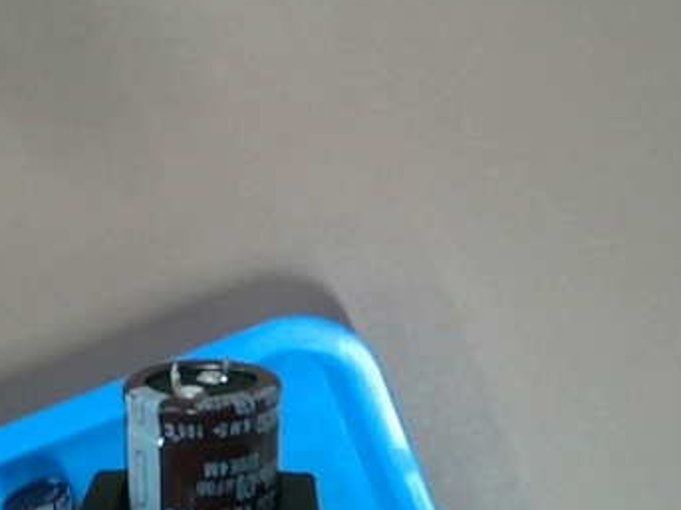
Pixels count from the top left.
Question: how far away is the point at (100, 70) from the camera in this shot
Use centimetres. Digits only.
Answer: 30.6

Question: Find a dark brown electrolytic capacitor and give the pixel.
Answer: (199, 451)

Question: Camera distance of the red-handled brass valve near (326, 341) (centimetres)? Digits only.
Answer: not in frame

